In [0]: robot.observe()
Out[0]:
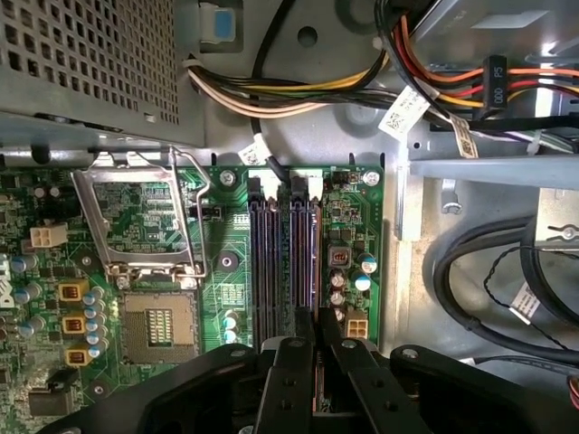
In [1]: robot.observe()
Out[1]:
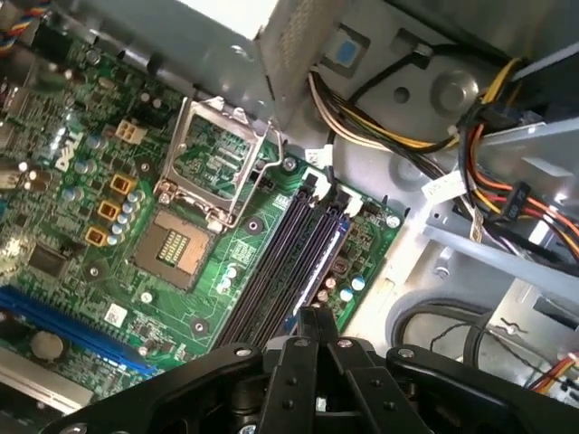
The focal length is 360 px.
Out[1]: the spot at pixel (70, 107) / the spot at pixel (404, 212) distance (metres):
0.214
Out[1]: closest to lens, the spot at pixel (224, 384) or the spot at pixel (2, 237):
spot at pixel (224, 384)
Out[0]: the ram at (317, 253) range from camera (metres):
0.167
